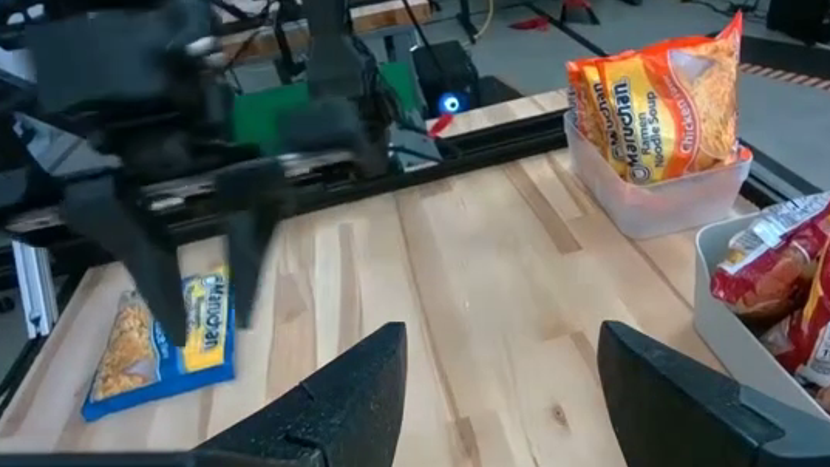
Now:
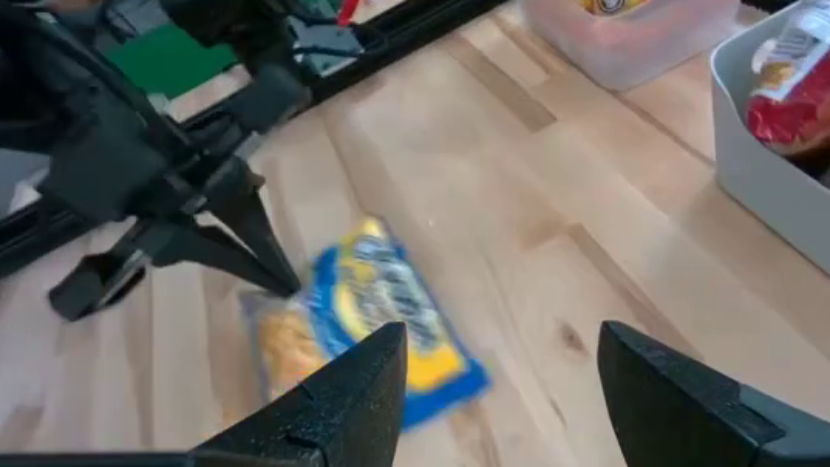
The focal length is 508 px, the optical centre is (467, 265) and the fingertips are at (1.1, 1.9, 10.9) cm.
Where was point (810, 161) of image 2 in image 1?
[757, 322]
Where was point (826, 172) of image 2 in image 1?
[766, 332]
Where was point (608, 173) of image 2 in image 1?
[612, 299]
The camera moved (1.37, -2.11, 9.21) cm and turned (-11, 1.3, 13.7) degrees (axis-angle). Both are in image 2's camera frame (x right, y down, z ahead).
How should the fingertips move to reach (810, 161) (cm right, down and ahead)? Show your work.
Match in image 1: (757, 322)
Lens distortion: small
With the camera's turn undone = (757, 322) rotated by (11, -1.3, -13.7) degrees = (738, 156)
Shift in x = 738 - 810 = -72 px
Pixels from centre = 738 - 467 = 271 px
Depth = (focal length * move right - pixels from centre * move ahead) / shift = (508 * 1.37 - 271 * 9.21) / (-72) = (695.96 - 2495.91) / (-72) = -1799.95 / (-72) = 25.0 cm
Right of the camera ~ 17.1 cm
Down from the camera ~ -5.2 cm
Offset = (right, down, depth) - fingertips = (17.1, -5.2, 25.0) - (1.1, 1.9, 10.9) = (16.0, -7.1, 14.1) cm
Between the fingers? no
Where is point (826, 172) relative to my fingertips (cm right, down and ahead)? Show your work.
Match in image 1: (766, 332)
Lens distortion: small
With the camera's turn undone = (766, 332) rotated by (11, -1.3, -13.7) degrees = (748, 164)
Shift in x = 748 - 826 = -78 px
Pixels from centre = 748 - 467 = 281 px
Depth = (focal length * move right - pixels from centre * move ahead) / shift = (508 * 1.37 - 281 * 9.21) / (-78) = (695.96 - 2588.01) / (-78) = -1892.05 / (-78) = 24.3 cm
Right of the camera ~ 17.4 cm
Down from the camera ~ -4.5 cm
Offset = (right, down, depth) - fingertips = (17.4, -4.5, 24.3) - (1.1, 1.9, 10.9) = (16.3, -6.4, 13.4) cm
Between the fingers? no
